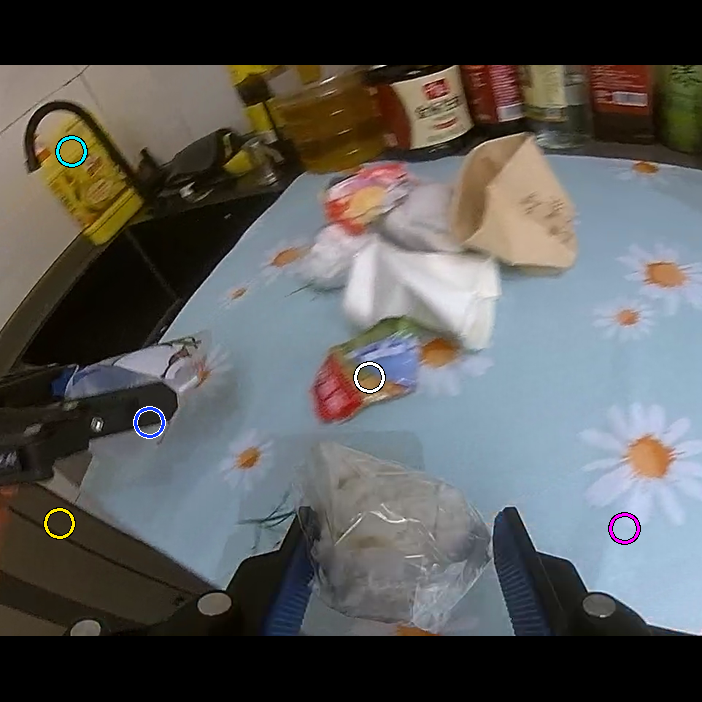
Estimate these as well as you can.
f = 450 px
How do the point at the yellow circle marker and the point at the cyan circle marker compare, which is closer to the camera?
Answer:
The point at the cyan circle marker.
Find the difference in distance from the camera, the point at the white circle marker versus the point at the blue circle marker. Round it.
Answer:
6cm.
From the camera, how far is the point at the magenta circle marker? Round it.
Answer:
15cm.
